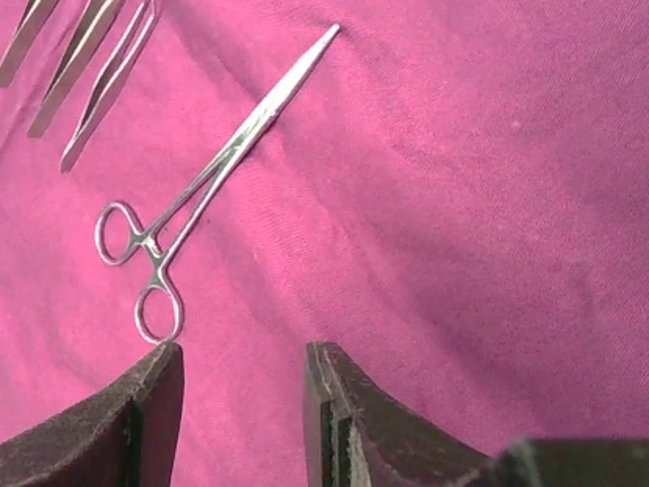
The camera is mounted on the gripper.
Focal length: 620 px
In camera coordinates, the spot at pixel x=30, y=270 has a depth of 32.7 cm.
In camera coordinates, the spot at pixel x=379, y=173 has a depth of 20.7 cm.
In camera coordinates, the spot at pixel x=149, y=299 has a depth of 27.6 cm.
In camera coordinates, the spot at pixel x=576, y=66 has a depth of 17.4 cm.
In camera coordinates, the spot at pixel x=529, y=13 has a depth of 18.0 cm.
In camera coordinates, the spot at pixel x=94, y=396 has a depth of 10.0 cm.
